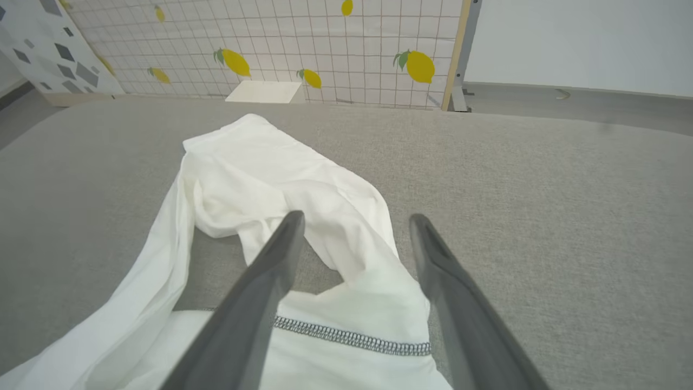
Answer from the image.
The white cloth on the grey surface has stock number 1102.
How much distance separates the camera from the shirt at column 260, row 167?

Around 28.0 centimeters.

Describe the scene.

A crumpled white garment or cloth with a dark stitched seam lies on a grey surface, with two dark gripper fingers reaching over it. Behind it stands a white backdrop with grid lines and yellow lemons, next to a plain pale area on the right.

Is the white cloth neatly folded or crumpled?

The white cloth is crumpled and loosely spread out.

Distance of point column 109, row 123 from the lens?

Around 38.8 centimeters.

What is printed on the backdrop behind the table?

Yellow lemons over a grid of lines

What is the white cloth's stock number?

1102

